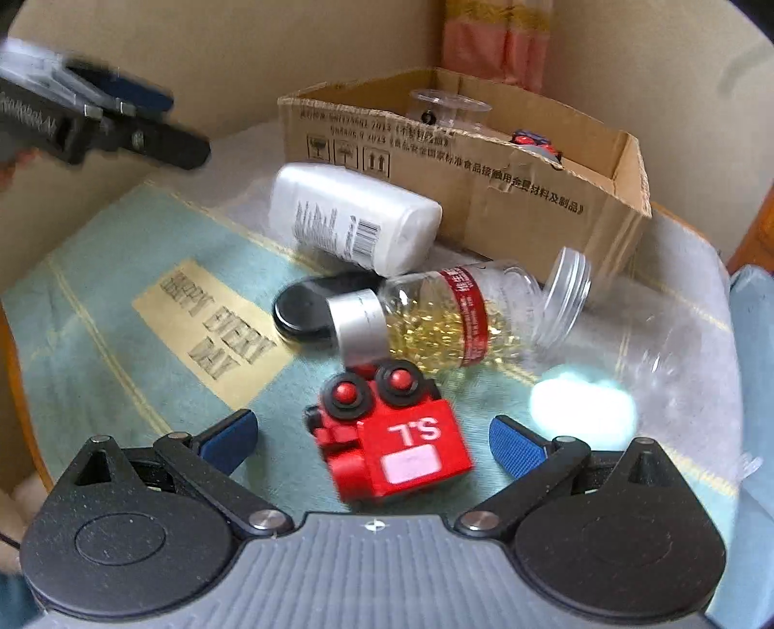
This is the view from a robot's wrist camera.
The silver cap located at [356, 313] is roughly 2 centimetres across.
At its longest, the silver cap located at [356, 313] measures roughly 3 centimetres.
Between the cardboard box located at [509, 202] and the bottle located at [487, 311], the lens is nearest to the bottle.
